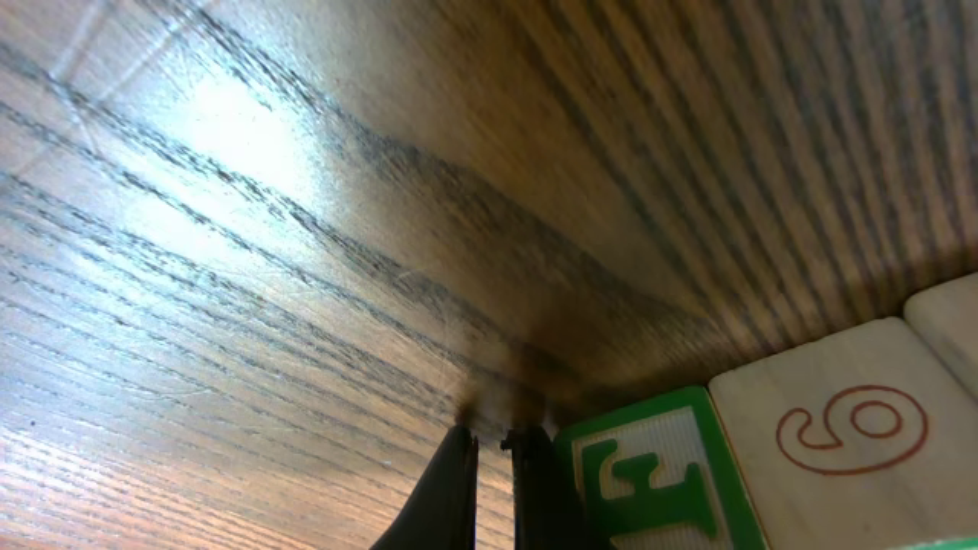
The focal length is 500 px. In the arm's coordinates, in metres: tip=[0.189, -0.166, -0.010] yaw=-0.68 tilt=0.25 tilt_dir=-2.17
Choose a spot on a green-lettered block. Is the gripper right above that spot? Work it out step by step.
Green-lettered block: pixel (647, 459)
Going straight down, the gripper lands at: (485, 439)
Gap right in the picture ≈ 0.026 m
Gap up in the picture ≈ 0.012 m (measured parallel to the ground, though from here the point appears below the landing spot)
Picture right, in the arm's axes = (cos(yaw), sin(yaw)) = (cos(-0.68), sin(-0.68)) = (0.778, -0.629)
Picture up, in the arm's axes = (-sin(yaw), cos(yaw)) = (0.629, 0.778)
Move = gap right · picture right + gap up · picture up = 0.026 · (0.778, -0.629) + 0.012 · (0.629, 0.778) = (0.028, -0.007) m
Goal = tip + move = (0.189, -0.166) + (0.028, -0.007) = (0.217, -0.173) m
Distance to move = √(0.028² + (-0.007)²) = 0.029 m
Lined up (within 0.02 m)? 0.029 ≥ 0.02, so no
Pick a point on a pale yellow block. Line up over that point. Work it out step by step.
Pale yellow block: pixel (877, 491)
Going straight down, the gripper lands at: (485, 439)
Gap right in the picture ≈ 0.051 m
Gap up in the picture ≈ 0.024 m (measured parallel to the ground, though from here the point appears below the landing spot)
Picture right, in the arm's axes = (cos(yaw), sin(yaw)) = (cos(-0.68), sin(-0.68)) = (0.778, -0.629)
Picture up, in the arm's axes = (-sin(yaw), cos(yaw)) = (0.629, 0.778)
Move = gap right · picture right + gap up · picture up = 0.051 · (0.778, -0.629) + 0.024 · (0.629, 0.778) = (0.055, -0.013) m
Goal = tip + move = (0.189, -0.166) + (0.055, -0.013) = (0.244, -0.179) m
Distance to move = √(0.055² + (-0.013)²) = 0.057 m
Lined up before moving (within 0.02 m)? 0.057 ≥ 0.02, so no
